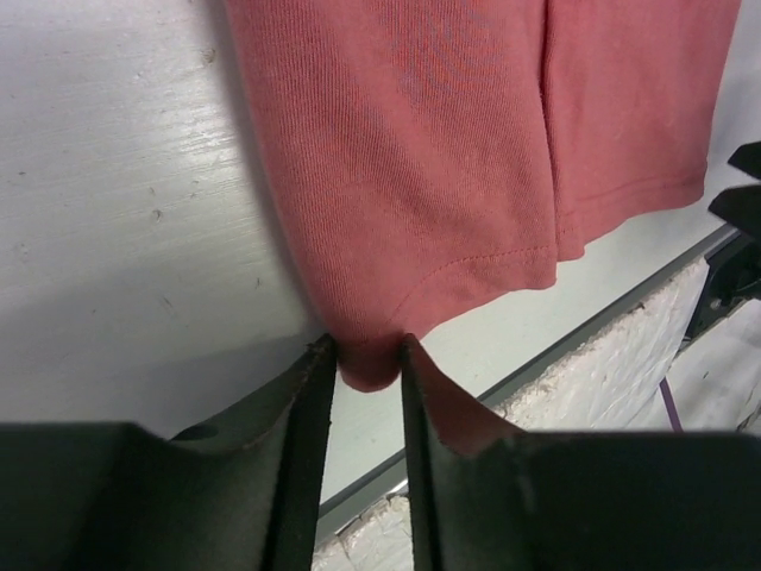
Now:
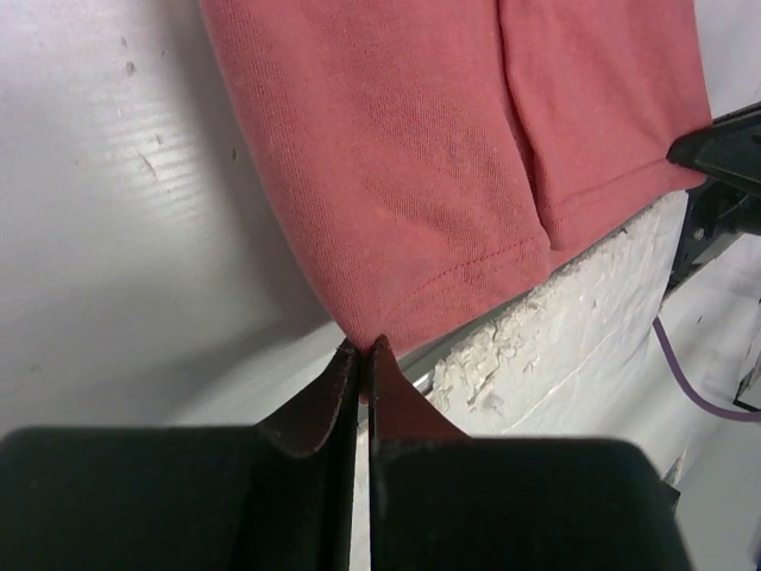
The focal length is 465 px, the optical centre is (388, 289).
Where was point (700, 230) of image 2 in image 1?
[718, 300]
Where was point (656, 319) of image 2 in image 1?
[664, 379]
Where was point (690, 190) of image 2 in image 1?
[710, 259]
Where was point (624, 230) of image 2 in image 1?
[642, 305]
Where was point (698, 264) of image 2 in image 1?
[712, 324]
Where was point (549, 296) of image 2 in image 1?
[562, 376]
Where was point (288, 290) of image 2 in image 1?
hidden
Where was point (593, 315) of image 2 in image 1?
[603, 387]
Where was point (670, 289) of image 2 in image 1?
[680, 351]
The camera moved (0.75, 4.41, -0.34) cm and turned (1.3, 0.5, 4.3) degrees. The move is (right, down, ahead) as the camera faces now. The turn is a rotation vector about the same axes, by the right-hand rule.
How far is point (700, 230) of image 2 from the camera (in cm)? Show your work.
Same point in image 1: (718, 300)
Lens distortion: small
Without the rotation = (718, 300) rotated by (-1.3, -0.5, -4.3) degrees = (712, 286)
Shift in y = 286 - 230 = 56 px
Pixels from centre = 286 - 289 = -3 px
Depth = (focal length · move down - pixels from centre · move ahead) / shift = (465 · 4.41 - (-3) · (-0.34)) / 56 = (2050.65 - 1.02) / 56 = 2049.63 / 56 = 36.6 cm
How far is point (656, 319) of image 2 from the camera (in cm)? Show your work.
Same point in image 1: (664, 379)
Lens distortion: small
Without the rotation = (664, 379) rotated by (-1.3, -0.5, -4.3) degrees = (666, 369)
Shift in y = 369 - 319 = 50 px
Pixels from centre = 369 - 289 = 80 px
Depth = (focal length · move down - pixels from centre · move ahead) / shift = (465 · 4.41 - 80 · (-0.34)) / 50 = (2050.65 - (-27.2)) / 50 = 2077.85 / 50 = 41.6 cm
